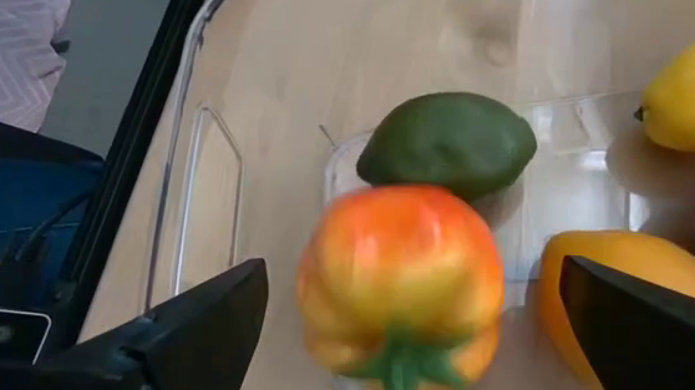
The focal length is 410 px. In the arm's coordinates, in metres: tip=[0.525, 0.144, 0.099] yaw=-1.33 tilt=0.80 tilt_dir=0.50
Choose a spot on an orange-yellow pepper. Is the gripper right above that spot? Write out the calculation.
Orange-yellow pepper: pixel (401, 285)
Going straight down, the gripper lands at: (417, 290)
Error right in the image ≈ -0.004 m
Error up in the image ≈ 0.001 m
Image right, in the arm's axes = (cos(yaw), sin(yaw)) = (cos(-1.33), sin(-1.33)) = (0.238, -0.971)
Image up, in the arm's axes = (-sin(yaw), cos(yaw)) = (0.971, 0.238)
Move = error right * image right + error up * image up = -0.004 * (0.238, -0.971) + 0.001 * (0.971, 0.238) = (0.000, 0.004) m
New position = tip + move = (0.525, 0.144) + (0.000, 0.004) = (0.525, 0.148) m
Length of the move = sqrt(0.000^2 + 0.004^2) = 0.004 m
Lined up (within 0.02 m)? 0.004 < 0.02, so yes
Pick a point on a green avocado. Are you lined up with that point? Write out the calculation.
Green avocado: pixel (447, 143)
Going straight down, the gripper lands at: (417, 290)
Error right in the image ≈ 0.012 m
Error up in the image ≈ 0.066 m
Image right, in the arm's axes = (cos(yaw), sin(yaw)) = (cos(-1.33), sin(-1.33)) = (0.238, -0.971)
Image up, in the arm's axes = (-sin(yaw), cos(yaw)) = (0.971, 0.238)
Move = error right * image right + error up * image up = 0.012 * (0.238, -0.971) + 0.066 * (0.971, 0.238) = (0.067, 0.004) m
New position = tip + move = (0.525, 0.144) + (0.067, 0.004) = (0.592, 0.148) m
Length of the move = sqrt(0.067^2 + 0.004^2) = 0.067 m
Lined up (within 0.02 m)? 0.067 >= 0.02, so no
